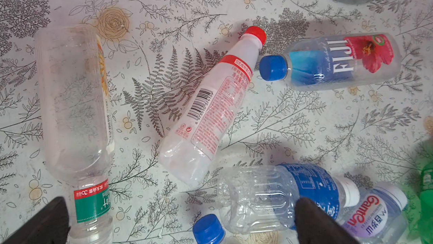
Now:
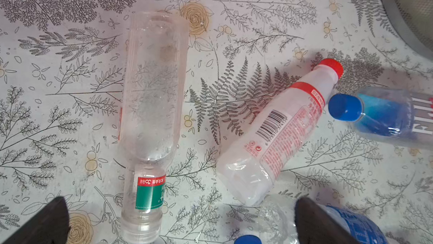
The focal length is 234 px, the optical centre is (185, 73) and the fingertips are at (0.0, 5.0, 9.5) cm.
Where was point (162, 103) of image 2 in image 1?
[96, 113]
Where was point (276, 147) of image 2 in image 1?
[206, 123]
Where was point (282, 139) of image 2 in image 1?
[211, 114]
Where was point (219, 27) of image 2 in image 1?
[140, 24]
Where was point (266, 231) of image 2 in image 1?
[223, 207]
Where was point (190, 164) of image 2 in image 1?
[138, 163]
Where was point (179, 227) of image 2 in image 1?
[139, 229]
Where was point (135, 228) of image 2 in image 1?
[84, 241]
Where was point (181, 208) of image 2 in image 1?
[138, 209]
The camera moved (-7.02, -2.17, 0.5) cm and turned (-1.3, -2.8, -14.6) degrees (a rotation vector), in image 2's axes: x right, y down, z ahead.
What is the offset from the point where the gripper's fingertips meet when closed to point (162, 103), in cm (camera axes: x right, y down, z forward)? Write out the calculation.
Match in image 1: (96, 113)
Lens distortion: small
Corrected for the turn = (96, 113) rotated by (1.3, 2.8, 14.6) degrees = (103, 85)
Shift in x = 103 - 162 = -59 px
Pixels from centre = 103 - 185 = -82 px
Depth = (focal length × move right - pixels from centre × move ahead) / shift = (234 × (-7.02) - (-82) × 0.5) / (-59) = (-1642.68 - (-41)) / (-59) = -1601.68 / (-59) = 27.1 cm
Right of the camera ≈ -2.7 cm
Down from the camera ≈ 3.2 cm
Offset = (right, down, depth) - fingertips = (-2.7, 3.2, 27.1) - (0.0, 5.0, 9.5) = (-2.7, -1.8, 17.6) cm
Between the fingers? no
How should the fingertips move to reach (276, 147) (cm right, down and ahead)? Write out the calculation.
Match in image 1: (206, 123)
Lens distortion: small
Corrected for the turn = (206, 123) rotated by (1.3, 2.8, 14.6) degrees = (205, 123)
Shift in x = 205 - 276 = -71 px
Pixels from centre = 205 - 185 = 20 px
Depth = (focal length × move right - pixels from centre × move ahead) / shift = (234 × (-7.02) - 20 × 0.5) / (-71) = (-1642.68 - 10) / (-71) = -1652.68 / (-71) = 23.3 cm
Right of the camera ≈ 9.0 cm
Down from the camera ≈ 6.8 cm
Offset = (right, down, depth) - fingertips = (9.0, 6.8, 23.3) - (0.0, 5.0, 9.5) = (9.0, 1.8, 13.8) cm
Between the fingers? no
